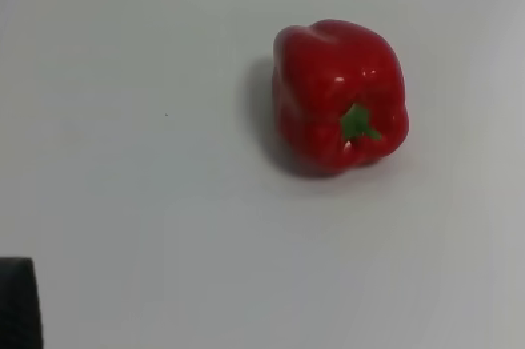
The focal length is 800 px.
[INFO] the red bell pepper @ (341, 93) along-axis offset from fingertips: 0.303 m
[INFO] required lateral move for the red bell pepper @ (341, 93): Right
